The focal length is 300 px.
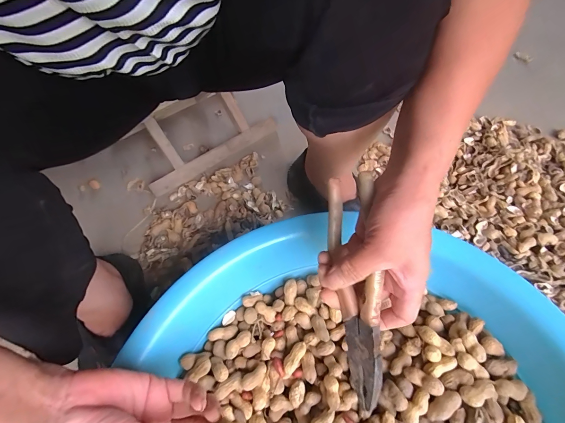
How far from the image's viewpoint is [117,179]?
611 mm

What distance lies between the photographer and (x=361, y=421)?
11.70 inches

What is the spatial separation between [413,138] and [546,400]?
0.923 feet

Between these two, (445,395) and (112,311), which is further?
(112,311)

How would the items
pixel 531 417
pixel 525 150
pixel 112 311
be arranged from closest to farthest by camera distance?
pixel 531 417
pixel 112 311
pixel 525 150

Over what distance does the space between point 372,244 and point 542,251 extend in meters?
0.389

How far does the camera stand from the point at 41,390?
8.08 inches

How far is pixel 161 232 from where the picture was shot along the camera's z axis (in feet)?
1.744

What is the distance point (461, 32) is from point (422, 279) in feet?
0.618

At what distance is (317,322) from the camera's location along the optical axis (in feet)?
1.147

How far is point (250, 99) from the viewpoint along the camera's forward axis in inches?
27.67

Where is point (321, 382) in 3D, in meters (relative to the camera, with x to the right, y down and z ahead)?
(0.043, 0.189, 0.327)

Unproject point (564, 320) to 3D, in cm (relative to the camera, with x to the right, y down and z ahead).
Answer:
(26.3, 10.2, 26.8)

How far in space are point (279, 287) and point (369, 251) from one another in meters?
0.199

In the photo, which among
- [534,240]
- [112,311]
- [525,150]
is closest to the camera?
[112,311]

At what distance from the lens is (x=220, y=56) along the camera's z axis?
37.3cm

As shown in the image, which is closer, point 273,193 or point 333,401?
point 333,401

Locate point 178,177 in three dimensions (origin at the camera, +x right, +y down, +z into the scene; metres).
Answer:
(-0.194, -0.063, 0.573)

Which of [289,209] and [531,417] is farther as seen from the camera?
[289,209]

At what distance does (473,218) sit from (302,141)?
36.0cm

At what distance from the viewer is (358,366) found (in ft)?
0.826

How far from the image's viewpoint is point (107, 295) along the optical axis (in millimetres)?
371

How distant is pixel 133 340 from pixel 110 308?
108mm
